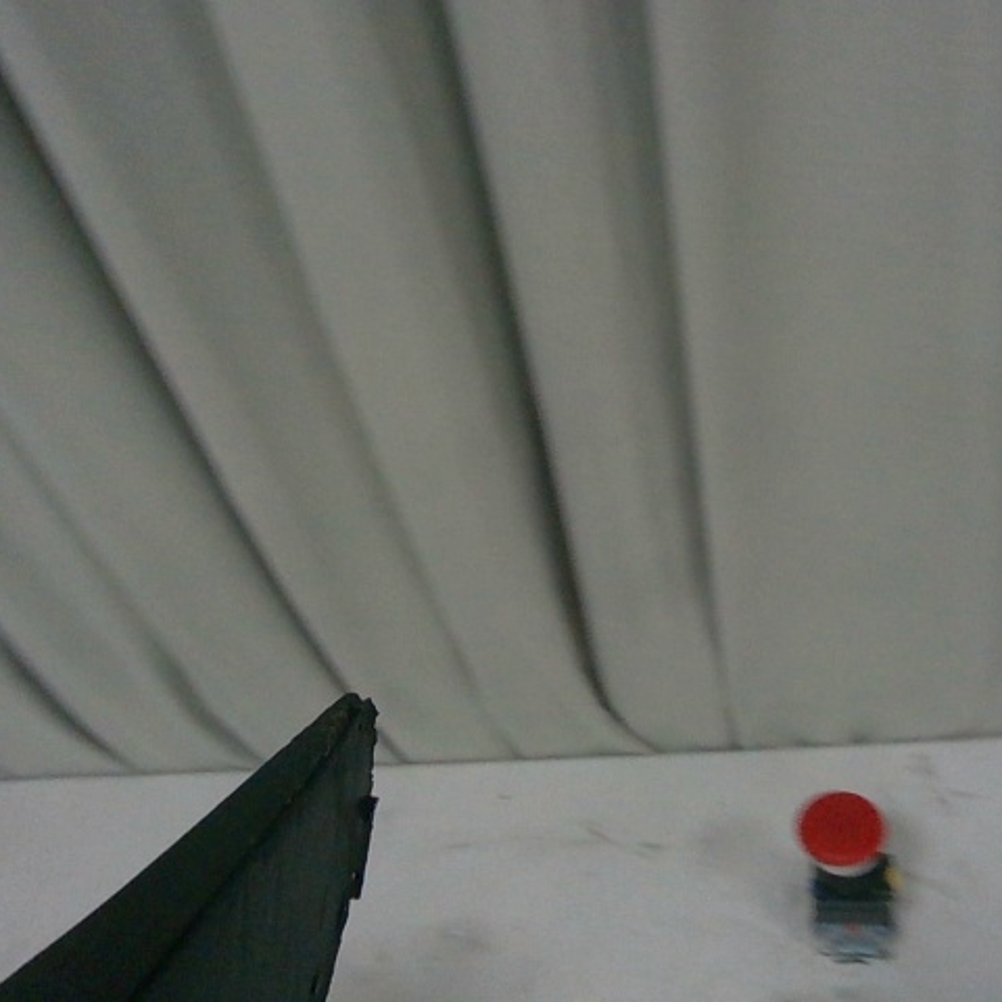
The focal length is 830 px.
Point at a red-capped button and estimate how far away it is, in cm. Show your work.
Location: (844, 833)
Opposite edges: (798, 830), (886, 830)
Size in pixels = 886 - 798 = 88 px
Real size ≈ 3.6 cm
Distance = focal length · real size / size in pixels = 830 · 3.6 / 88 = 34.0 cm
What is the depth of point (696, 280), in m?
0.314
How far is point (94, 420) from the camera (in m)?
0.407
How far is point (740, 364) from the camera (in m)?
0.334
